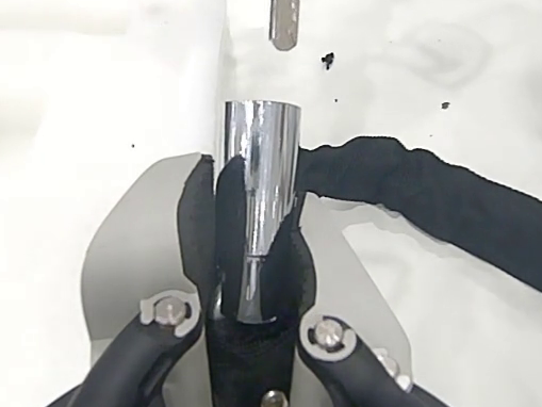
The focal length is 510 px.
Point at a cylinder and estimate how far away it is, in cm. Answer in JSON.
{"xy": [260, 151], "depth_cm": 11.7}
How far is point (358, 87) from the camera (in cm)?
29.7
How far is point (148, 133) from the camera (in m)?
0.211
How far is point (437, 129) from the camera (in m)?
0.278
